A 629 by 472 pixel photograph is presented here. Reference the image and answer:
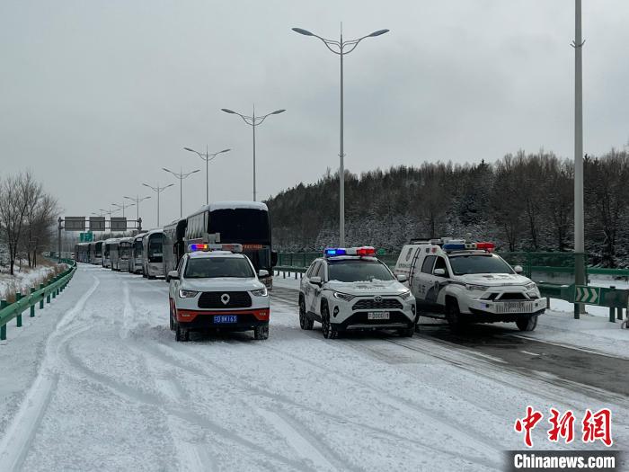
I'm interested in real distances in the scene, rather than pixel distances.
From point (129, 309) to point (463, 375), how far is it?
14103 millimetres

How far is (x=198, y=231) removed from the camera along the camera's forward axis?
3234cm

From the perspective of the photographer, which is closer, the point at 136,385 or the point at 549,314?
the point at 136,385

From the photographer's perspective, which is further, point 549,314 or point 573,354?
point 549,314

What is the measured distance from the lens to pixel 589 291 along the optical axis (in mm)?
17203

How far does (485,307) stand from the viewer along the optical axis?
1446 cm

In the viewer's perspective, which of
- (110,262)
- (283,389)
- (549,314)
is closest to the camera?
(283,389)

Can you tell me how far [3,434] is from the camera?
6629mm

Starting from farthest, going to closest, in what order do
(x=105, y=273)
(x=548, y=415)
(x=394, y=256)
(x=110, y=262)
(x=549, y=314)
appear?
(x=110, y=262), (x=105, y=273), (x=394, y=256), (x=549, y=314), (x=548, y=415)

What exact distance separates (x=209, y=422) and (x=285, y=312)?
557 inches

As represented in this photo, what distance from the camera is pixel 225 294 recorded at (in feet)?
45.2

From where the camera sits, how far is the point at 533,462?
575cm

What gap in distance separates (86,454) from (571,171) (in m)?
77.7

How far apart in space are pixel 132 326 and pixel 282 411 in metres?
9.79

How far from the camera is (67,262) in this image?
7456cm

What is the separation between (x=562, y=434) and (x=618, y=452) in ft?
1.98

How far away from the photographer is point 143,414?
24.6 ft

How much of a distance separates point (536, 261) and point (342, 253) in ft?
25.9

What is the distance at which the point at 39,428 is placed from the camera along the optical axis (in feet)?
22.5

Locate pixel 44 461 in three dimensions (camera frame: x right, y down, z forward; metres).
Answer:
(-2.15, 1.79, 5.80)

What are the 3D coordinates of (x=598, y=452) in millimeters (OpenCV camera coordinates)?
(2349, 1788, 6023)

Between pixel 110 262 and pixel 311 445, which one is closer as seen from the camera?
pixel 311 445

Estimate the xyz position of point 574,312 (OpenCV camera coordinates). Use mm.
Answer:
(6314, 1854, 17703)
